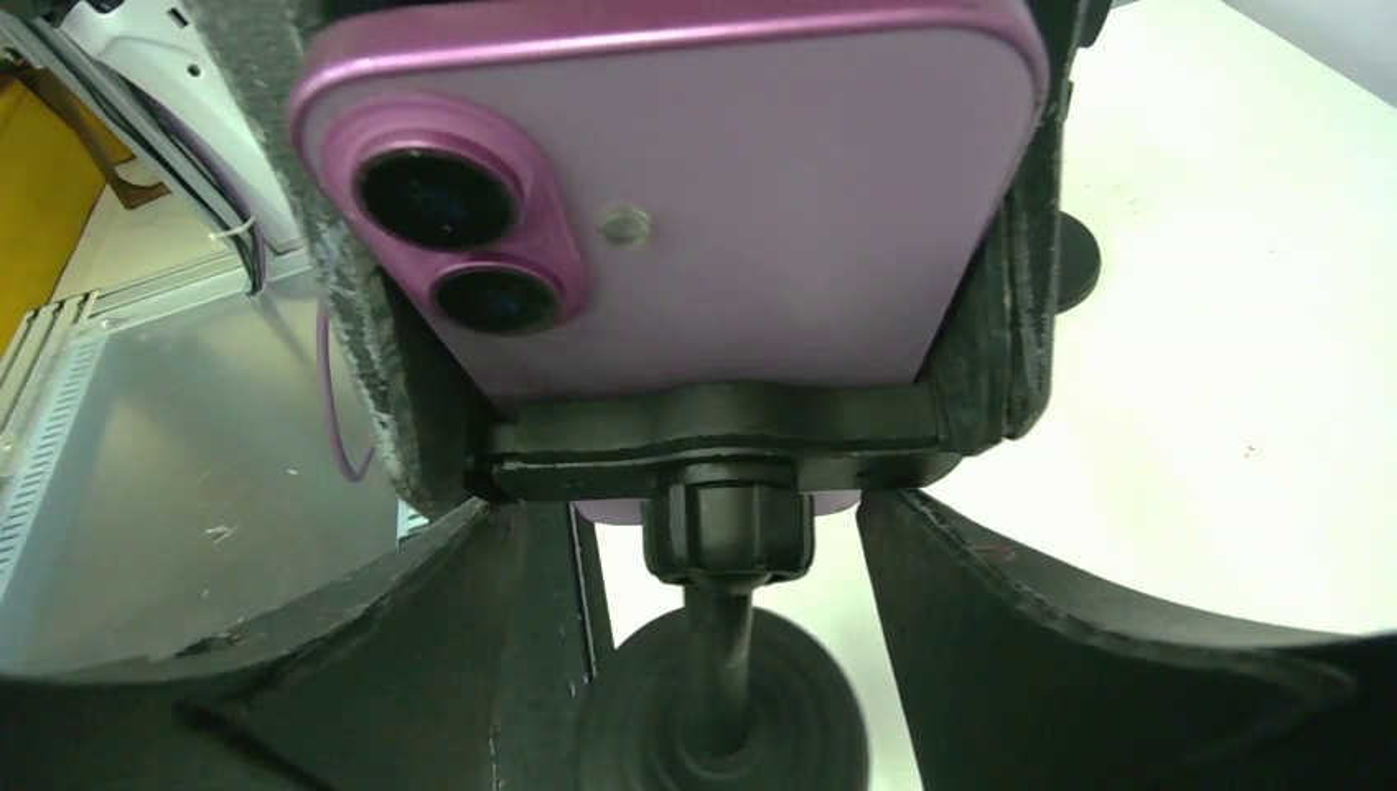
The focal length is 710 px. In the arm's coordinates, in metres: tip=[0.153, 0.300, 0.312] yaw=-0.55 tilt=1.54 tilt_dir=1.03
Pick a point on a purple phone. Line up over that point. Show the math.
Purple phone: at (666, 190)
Where the gripper would land: (799, 763)
Error right in the picture ≈ 0.015 m (measured in the arm's xy plane; from this camera angle, the point appears left of the landing spot)
Error up in the picture ≈ -0.018 m (measured in the arm's xy plane; from this camera angle, the point appears above the landing spot)
Picture right, in the arm's axes = (cos(yaw), sin(yaw)) = (cos(-0.55), sin(-0.55)) = (0.853, -0.523)
Picture up, in the arm's axes = (-sin(yaw), cos(yaw)) = (0.523, 0.853)
Move = error right · picture right + error up · picture up = 0.015 · (0.853, -0.523) + (-0.018) · (0.523, 0.853) = (0.003, -0.023) m
New position = tip + move = (0.153, 0.300) + (0.003, -0.023) = (0.156, 0.277) m
Length of the move = √(0.003² + (-0.023)²) = 0.023 m
Lined up before moving (within 0.02 m)? 0.023 ≥ 0.02, so no
